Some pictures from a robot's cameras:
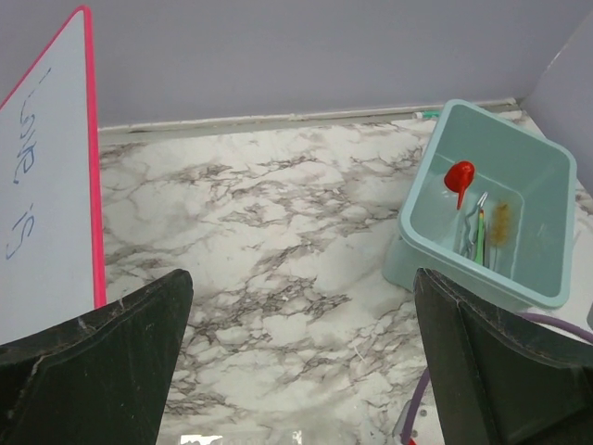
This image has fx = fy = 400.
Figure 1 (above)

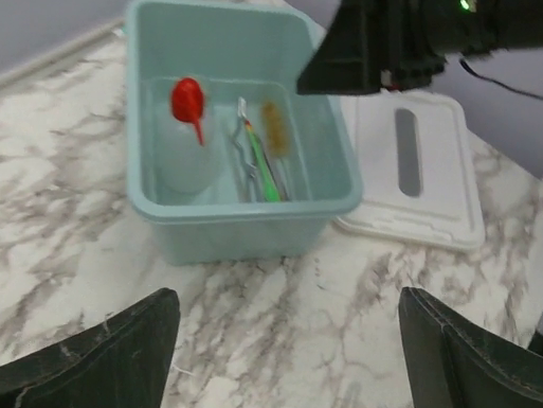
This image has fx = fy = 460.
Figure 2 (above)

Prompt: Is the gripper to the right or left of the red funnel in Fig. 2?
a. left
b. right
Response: b.

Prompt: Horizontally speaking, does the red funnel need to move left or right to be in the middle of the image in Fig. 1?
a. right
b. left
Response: b.

